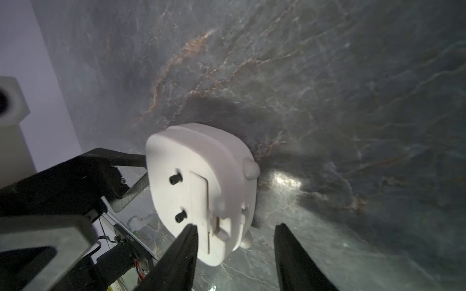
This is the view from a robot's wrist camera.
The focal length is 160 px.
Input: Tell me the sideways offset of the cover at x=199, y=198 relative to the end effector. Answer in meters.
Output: 0.023 m left, roughly.
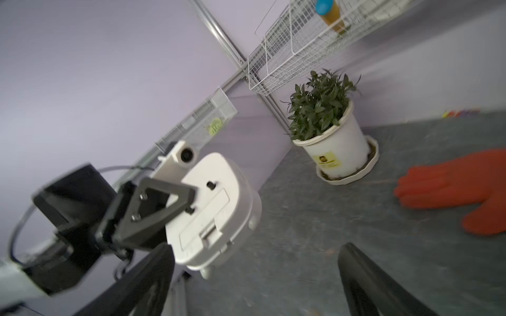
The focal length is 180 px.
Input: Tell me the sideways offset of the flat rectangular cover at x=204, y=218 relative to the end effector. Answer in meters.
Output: 0.043 m left, roughly.
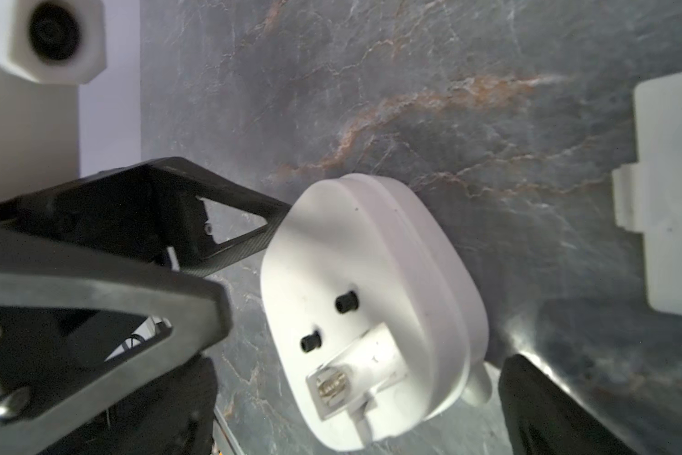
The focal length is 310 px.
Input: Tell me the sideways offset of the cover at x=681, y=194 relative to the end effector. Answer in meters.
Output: 0.084 m right, roughly.
